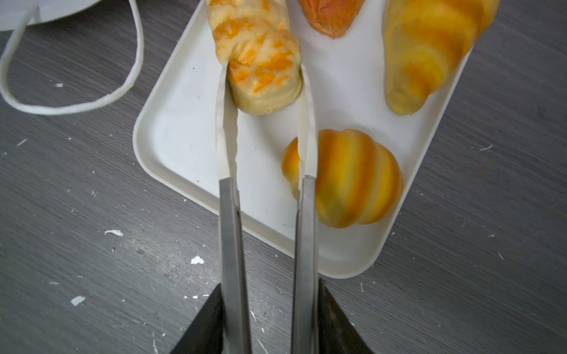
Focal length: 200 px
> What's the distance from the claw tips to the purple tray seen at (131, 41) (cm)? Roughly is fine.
not in view
> What tool-frame translation puts the tip on the tray seen at (172, 131) (cm)? Roughly is fine.
8 cm left, then 4 cm up, then 11 cm forward
